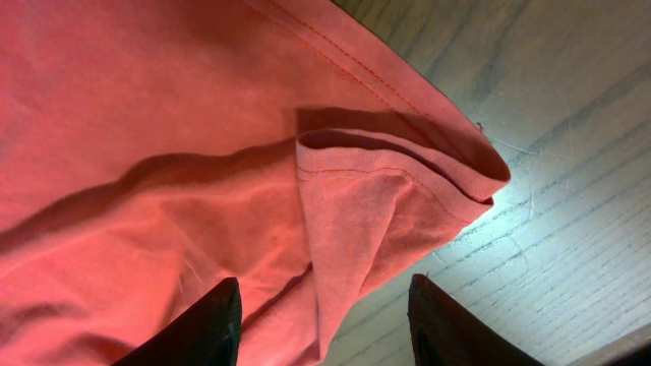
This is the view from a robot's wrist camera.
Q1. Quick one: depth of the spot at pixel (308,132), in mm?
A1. I'd say 146 mm.

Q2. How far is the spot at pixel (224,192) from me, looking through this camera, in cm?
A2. Somewhere near 16.7 cm.

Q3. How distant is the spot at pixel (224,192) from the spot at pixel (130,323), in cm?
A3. 13.5 cm

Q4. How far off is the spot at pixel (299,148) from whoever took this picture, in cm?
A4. Estimated at 14.4 cm.

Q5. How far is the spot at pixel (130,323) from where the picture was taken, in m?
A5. I'd estimate 0.224 m.

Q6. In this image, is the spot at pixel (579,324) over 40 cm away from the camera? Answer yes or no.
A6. No.

